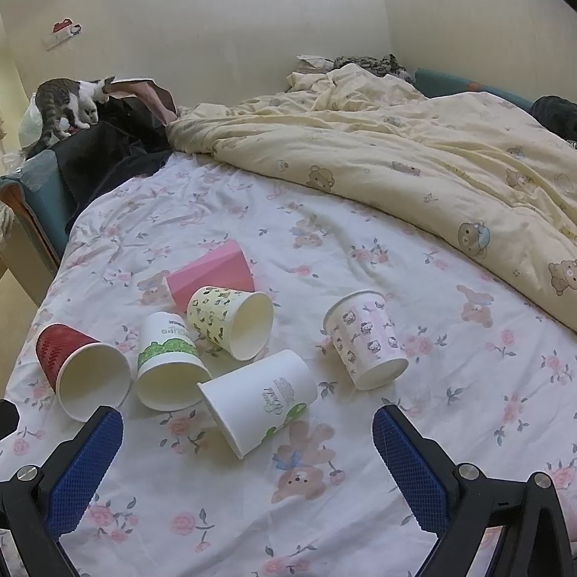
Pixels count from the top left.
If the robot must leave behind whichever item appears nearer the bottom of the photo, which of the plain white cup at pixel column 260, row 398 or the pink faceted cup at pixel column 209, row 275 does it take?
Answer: The pink faceted cup
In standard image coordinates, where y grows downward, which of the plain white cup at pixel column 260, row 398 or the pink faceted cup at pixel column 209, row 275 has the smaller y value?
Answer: The pink faceted cup
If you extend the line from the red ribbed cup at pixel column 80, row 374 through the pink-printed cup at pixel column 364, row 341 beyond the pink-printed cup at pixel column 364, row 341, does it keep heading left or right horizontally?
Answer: Right
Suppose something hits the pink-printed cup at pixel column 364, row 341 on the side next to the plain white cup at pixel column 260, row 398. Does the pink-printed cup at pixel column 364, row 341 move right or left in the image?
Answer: Right
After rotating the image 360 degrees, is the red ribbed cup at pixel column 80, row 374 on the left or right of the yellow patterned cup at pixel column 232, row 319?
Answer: Left
